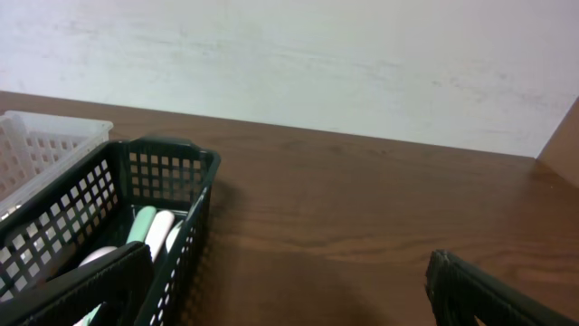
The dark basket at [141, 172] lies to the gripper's left.
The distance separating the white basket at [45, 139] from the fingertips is 378 mm.
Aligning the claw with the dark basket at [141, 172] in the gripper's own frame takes 167 mm to the left and 78 mm down.
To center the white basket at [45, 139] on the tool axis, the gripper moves 284 mm to the left and 47 mm down.
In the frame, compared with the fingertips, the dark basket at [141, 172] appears higher.
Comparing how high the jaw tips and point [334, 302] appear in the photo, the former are higher.
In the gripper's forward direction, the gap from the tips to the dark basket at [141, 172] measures 224 mm.
